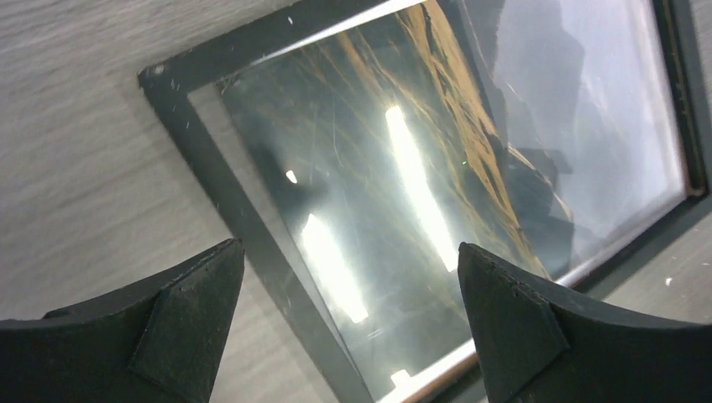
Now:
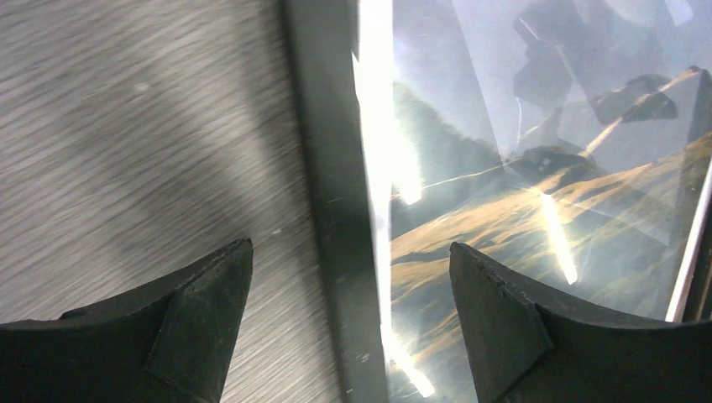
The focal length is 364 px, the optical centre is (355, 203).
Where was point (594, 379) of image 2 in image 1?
on the gripper
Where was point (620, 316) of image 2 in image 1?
on the gripper
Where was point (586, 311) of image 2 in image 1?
on the gripper
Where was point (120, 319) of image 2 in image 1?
on the gripper
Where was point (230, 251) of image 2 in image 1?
on the gripper
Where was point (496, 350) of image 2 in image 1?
on the gripper
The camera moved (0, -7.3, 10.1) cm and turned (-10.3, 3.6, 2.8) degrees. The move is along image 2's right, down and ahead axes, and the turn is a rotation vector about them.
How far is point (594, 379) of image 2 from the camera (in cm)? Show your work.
In image 1: it moves with the camera, so can't triangulate
Estimated depth ~ 6.0 cm
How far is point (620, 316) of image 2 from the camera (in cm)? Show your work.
In image 1: it moves with the camera, so can't triangulate
Estimated depth ~ 7.2 cm
